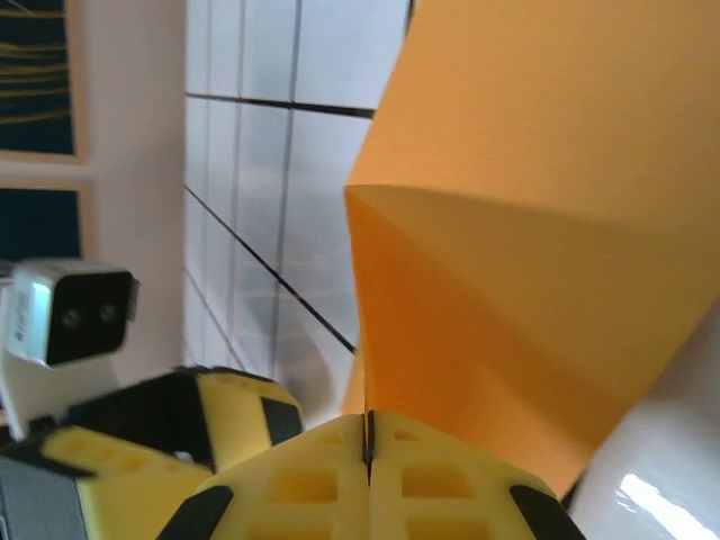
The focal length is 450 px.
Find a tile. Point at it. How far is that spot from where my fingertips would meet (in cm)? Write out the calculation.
Where the fingertips would meet: pixel (369, 438), depth ≈ 9.3 cm
Tile: pixel (263, 124), depth ≈ 28.0 cm
Ahead = object depth − fingertip depth = 28.0 − 9.3 = 18.7 cm
Right of the fingertips ≈ -6.2 cm
Down from the fingertips ≈ -12.9 cm
Total distance = √(ahead² + right² + down²) = √(18.7² + (-6.2)² + (-12.9)²) = 23.5 cm
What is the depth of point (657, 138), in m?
0.09
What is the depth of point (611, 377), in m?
0.10
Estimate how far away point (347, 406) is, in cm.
20.7
